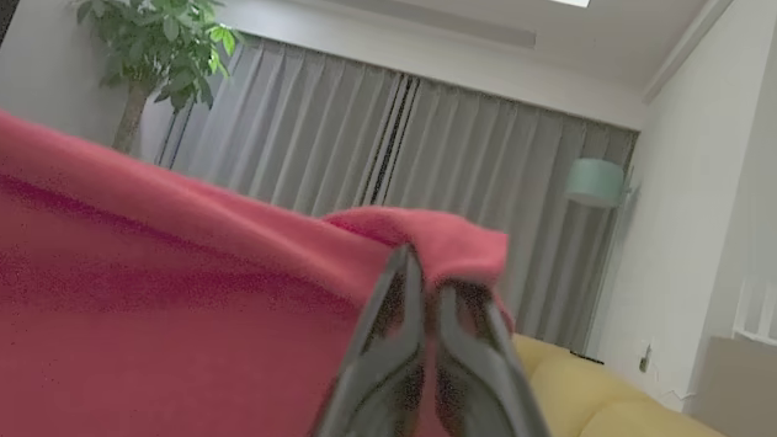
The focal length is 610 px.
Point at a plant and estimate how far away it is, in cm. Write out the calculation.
Position in the image: (164, 37)
Edges: (104, 76), (221, 25)
Apparent size = √((221 − 104)² + (76 − 25)²) = 128 px
Actual size ≈ 68.8 cm
Distance from the camera = focal length × actual size / apparent size = 610 × 68.8 / 128 = 327.9 cm
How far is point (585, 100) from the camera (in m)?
3.80
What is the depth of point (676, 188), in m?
2.49
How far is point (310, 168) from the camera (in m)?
3.94
